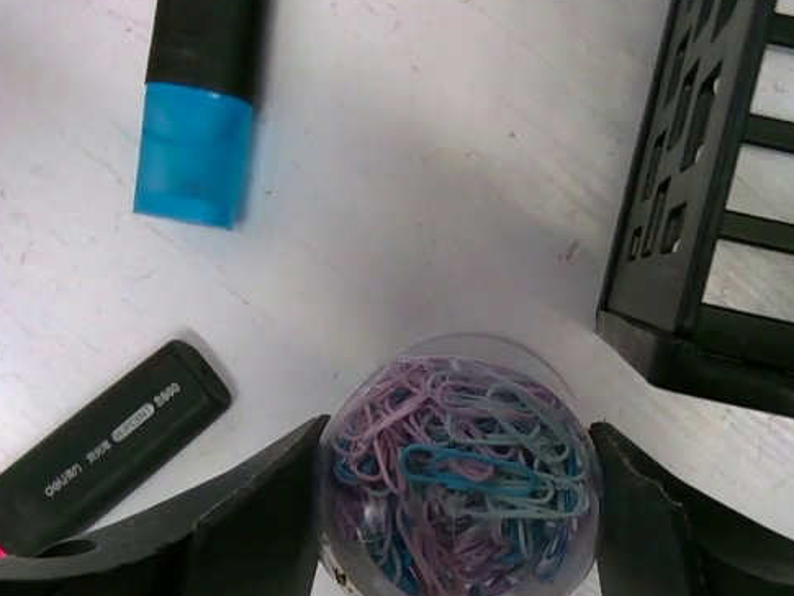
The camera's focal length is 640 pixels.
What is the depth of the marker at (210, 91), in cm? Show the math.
Actual size ≈ 2.5 cm
Edges: (147, 84), (256, 97)
Apparent size = sqrt((256 - 147)^2 + (97 - 84)^2) = 110 px
Depth = focal length * actual size / apparent size = 640 * 2.5 / 110 = 14.5 cm
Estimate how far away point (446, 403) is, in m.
0.128
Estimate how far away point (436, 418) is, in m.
0.128
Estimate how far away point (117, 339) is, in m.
0.178
